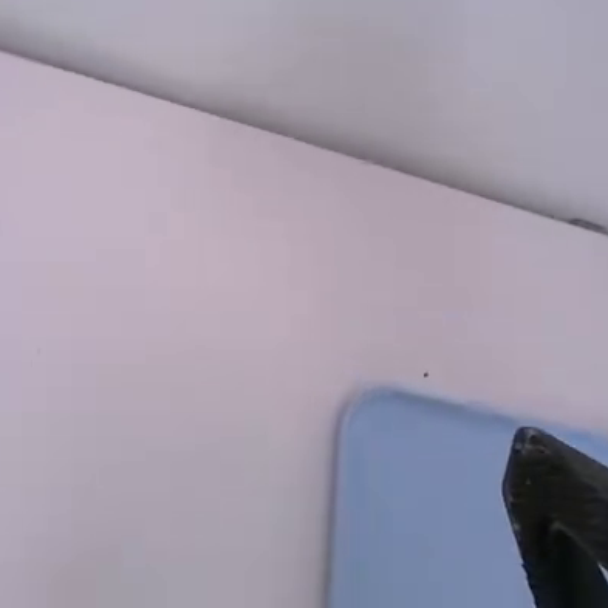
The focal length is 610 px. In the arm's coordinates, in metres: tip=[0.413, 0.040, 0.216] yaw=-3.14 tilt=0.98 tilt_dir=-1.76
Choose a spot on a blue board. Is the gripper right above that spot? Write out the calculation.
Blue board: at (466, 515)
Going straight down, the gripper lands at: (98, 540)
Error right in the picture ≈ 0.219 m
Error up in the picture ≈ 0.015 m
Picture right, in the arm's axes = (cos(yaw), sin(yaw)) = (cos(-3.14), sin(-3.14)) = (-1.000, -0.002)
Picture up, in the arm's axes = (-sin(yaw), cos(yaw)) = (0.002, -1.000)
Move = error right × picture right + error up × picture up = 0.219 × (-1.000, -0.002) + 0.015 × (0.002, -1.000) = (-0.219, -0.015) m
New position = tip + move = (0.413, 0.040) + (-0.219, -0.015) = (0.194, 0.025) m
Distance to move = √((-0.219)² + (-0.015)²) = 0.220 m
Lined up (within 0.02 m)? 0.220 ≥ 0.02, so no
